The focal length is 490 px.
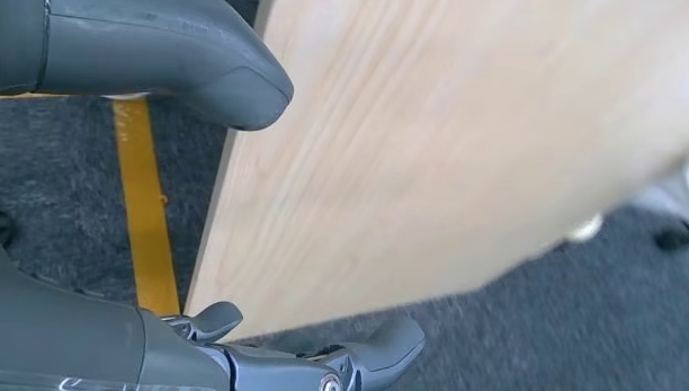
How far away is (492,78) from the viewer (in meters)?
0.344

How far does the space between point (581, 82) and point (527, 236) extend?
0.369 metres

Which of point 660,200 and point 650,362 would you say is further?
point 650,362

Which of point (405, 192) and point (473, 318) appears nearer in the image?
point (405, 192)

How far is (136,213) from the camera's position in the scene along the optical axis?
829 millimetres

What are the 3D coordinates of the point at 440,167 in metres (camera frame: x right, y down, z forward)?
(0.083, -0.025, 0.441)

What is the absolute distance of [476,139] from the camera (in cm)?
41.6

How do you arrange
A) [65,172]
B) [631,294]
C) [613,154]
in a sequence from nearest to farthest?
[613,154]
[65,172]
[631,294]

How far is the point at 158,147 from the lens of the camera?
0.913 meters

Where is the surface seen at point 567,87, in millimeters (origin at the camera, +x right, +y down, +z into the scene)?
(167, -81, 386)

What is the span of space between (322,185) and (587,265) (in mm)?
864

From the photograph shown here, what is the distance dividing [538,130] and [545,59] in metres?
0.100

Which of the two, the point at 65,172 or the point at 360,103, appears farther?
the point at 65,172

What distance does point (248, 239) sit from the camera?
0.453m

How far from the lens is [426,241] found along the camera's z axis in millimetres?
609

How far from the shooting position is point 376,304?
83.4cm

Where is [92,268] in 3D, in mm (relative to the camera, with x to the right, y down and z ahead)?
(-416, 121, 756)

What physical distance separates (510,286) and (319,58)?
0.828m

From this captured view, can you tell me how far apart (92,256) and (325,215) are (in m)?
0.514

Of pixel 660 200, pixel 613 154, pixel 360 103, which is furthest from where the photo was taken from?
pixel 660 200

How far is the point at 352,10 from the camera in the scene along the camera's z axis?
25.1cm

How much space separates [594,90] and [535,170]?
0.122 meters

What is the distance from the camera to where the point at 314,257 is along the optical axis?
546mm
